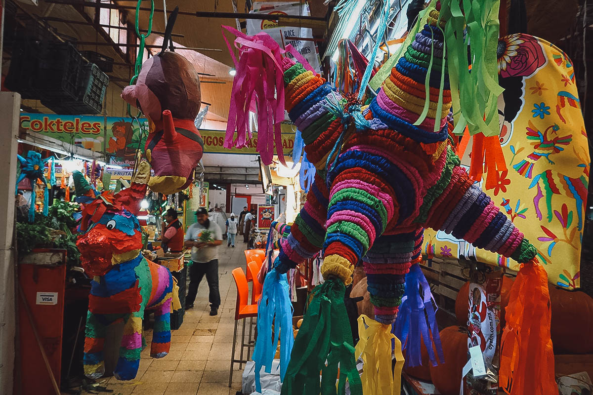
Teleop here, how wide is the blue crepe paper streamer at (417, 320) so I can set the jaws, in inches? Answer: Approx. 5.0 inches.
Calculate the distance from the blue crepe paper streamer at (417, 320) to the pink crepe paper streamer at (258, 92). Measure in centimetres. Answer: Approx. 82.1 centimetres.
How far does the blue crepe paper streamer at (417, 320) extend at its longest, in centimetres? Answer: Approx. 30.3 centimetres.
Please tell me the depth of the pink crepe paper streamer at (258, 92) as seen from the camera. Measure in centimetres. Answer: Approx. 123.8 centimetres.
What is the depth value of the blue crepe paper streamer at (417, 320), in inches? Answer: Approx. 55.7 inches.
